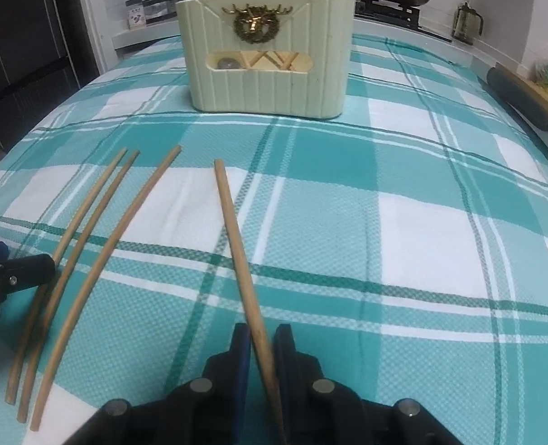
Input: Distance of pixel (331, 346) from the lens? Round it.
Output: The camera's distance to pixel (331, 346) comes out to 5in.
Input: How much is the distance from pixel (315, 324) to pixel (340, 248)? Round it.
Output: The distance from pixel (315, 324) to pixel (340, 248) is 2in.
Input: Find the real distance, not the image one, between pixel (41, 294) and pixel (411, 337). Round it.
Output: The vector from pixel (41, 294) to pixel (411, 337) has a length of 9in.
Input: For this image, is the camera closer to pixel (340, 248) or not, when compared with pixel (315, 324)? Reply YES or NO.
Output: NO
